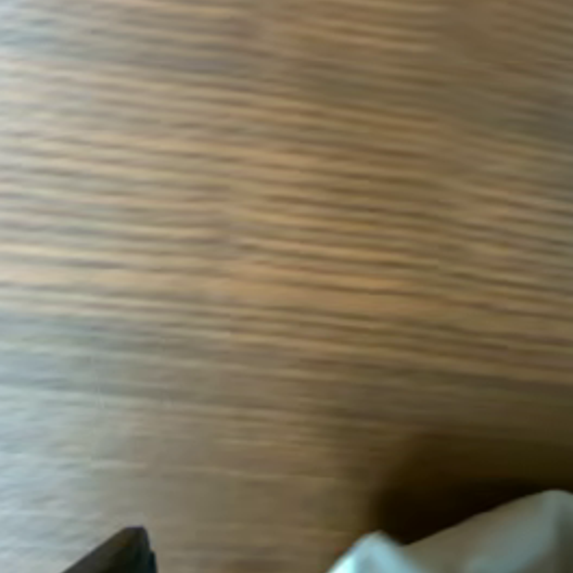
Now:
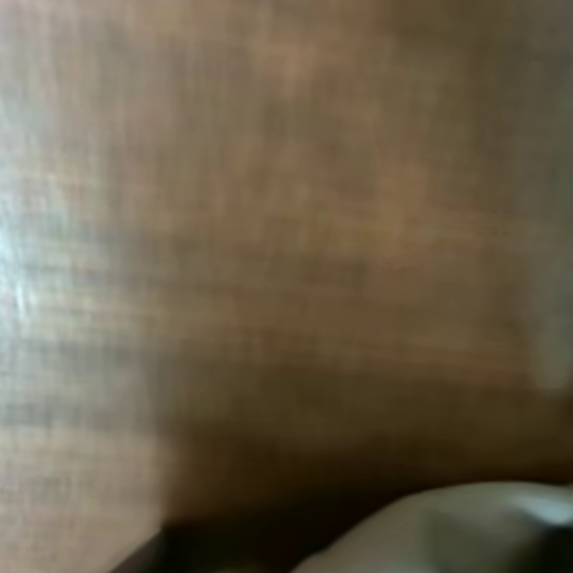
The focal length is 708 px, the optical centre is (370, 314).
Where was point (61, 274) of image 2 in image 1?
[228, 566]
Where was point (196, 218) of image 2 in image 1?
[283, 541]
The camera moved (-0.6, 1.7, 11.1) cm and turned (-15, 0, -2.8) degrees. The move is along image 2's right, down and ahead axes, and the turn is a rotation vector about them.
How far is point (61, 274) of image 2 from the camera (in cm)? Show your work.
In image 1: (228, 566)
Lens distortion: small
With the camera's turn undone = (228, 566) rotated by (15, 0, 2.8) degrees = (229, 364)
Parallax in x = 229 - 61 = 168 px
Pixels from centre = 229 - 370 = -141 px
Depth = (focal length × move right - pixels from centre × move ahead) / parallax = (708 × (-0.6) - (-141) × 11.1) / 168 = (-424.8 - (-1565.1)) / 168 = 1140.3 / 168 = 6.8 cm
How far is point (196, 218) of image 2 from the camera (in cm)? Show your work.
In image 1: (283, 541)
Lens distortion: small
With the camera's turn undone = (283, 541) rotated by (15, 0, 2.8) degrees = (281, 344)
Parallax in y = 344 - 218 = 126 px
Pixels from centre = 344 - 314 = 30 px
Depth = (focal length × move down - pixels from centre × move ahead) / parallax = (708 × 1.7 - 30 × 11.1) / 126 = (1203.6 - 333) / 126 = 870.6 / 126 = 6.9 cm
